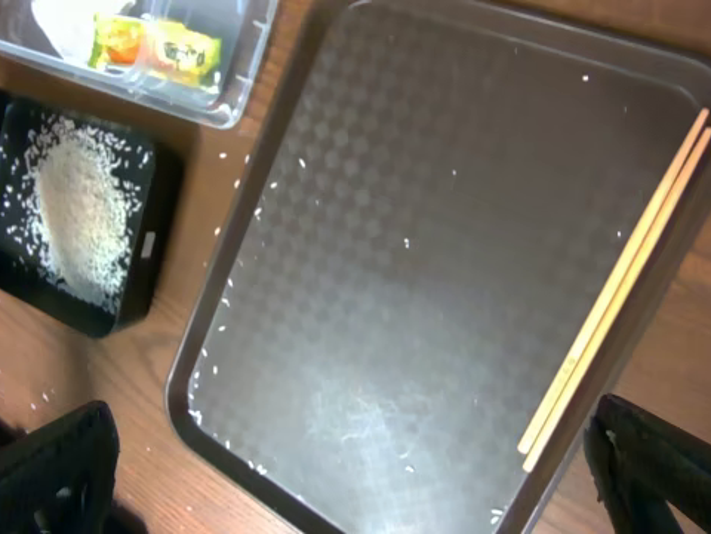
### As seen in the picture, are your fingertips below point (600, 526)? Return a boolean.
False.

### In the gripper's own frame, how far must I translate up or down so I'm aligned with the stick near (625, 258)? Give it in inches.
Down 2.0 inches.

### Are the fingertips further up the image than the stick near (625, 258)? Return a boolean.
False.

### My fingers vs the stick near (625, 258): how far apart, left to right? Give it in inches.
Right 6.9 inches.

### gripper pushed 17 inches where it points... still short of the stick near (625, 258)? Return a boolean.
False

